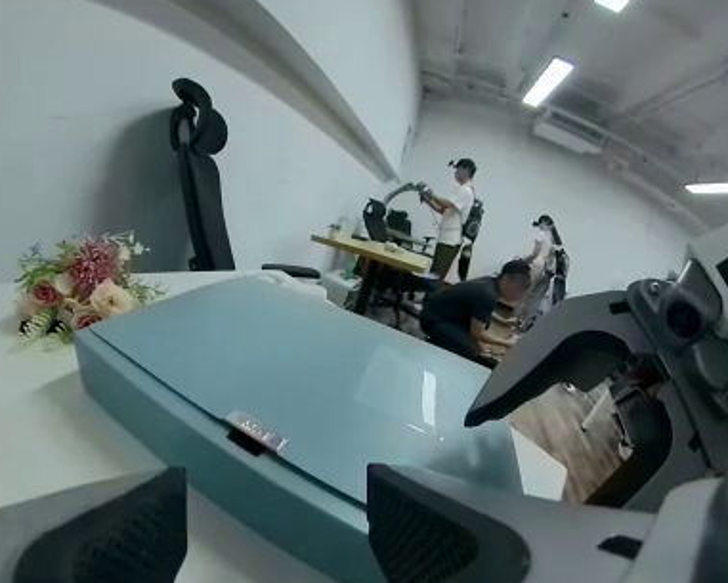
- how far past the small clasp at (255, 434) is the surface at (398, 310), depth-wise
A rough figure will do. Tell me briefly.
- 2.9m, approximately.
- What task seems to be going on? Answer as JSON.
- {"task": "handling or opening a light blue box on a table"}
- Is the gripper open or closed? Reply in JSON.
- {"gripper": "open"}
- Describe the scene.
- A closed light blue box with a small metallic clasp sits on a white table beside a bouquet of flowers, with gripper parts in the foreground. Behind it is a white-walled room with a black office chair, a wooden desk and three people. Two of the people are standing and one is crouching near the floor.
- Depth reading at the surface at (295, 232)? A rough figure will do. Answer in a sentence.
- It's 1.9m away.
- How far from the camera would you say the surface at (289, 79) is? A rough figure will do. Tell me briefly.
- Depth: 1.2m.
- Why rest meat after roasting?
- Resting lets the juices settle so the meat stays moist when it is sliced.
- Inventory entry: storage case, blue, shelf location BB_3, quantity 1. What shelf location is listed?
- The listed shelf location is BB_3.
